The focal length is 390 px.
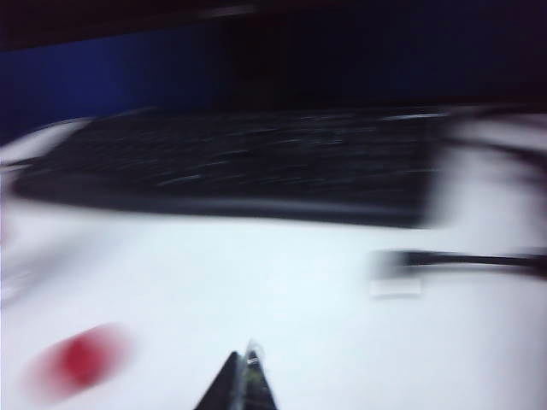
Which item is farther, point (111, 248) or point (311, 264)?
point (111, 248)

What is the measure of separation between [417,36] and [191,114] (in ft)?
0.89

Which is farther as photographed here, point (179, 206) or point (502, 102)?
point (502, 102)

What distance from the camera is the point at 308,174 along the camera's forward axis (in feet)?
1.04

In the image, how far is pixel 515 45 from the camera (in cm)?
42.1

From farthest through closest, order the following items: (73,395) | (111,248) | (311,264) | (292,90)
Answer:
(292,90) → (111,248) → (311,264) → (73,395)

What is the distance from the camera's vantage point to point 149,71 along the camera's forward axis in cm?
56.3

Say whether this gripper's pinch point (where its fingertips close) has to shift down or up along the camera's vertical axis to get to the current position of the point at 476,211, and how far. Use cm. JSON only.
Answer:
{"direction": "up", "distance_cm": 3.2}

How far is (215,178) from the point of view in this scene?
1.102 ft

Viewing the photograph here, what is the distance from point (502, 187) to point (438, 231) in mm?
77

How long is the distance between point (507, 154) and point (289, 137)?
19.2 centimetres

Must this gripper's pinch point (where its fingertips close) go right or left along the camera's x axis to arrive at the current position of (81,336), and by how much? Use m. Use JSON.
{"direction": "left", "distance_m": 0.106}

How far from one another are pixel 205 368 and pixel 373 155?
20.7cm

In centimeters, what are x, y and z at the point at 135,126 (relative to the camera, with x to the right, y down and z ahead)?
(-16.5, -8.9, 45.0)

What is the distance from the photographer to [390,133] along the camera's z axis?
0.34 meters

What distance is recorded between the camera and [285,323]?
222 millimetres

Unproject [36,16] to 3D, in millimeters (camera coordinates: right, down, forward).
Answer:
(-258, -199, 413)

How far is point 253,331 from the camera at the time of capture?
0.22 m

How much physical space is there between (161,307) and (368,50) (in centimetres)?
37.7

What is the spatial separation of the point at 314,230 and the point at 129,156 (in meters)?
0.22

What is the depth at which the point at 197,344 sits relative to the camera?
0.714ft

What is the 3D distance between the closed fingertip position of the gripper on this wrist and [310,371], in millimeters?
111

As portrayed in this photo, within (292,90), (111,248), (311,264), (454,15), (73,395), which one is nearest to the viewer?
(73,395)

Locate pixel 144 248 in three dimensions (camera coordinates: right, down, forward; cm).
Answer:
(-10.4, 3.4, 30.3)

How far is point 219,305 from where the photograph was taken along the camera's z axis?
0.24 metres

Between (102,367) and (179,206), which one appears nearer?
(102,367)

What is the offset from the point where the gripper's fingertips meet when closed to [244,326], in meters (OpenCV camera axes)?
(-0.011, 0.034, 0.128)
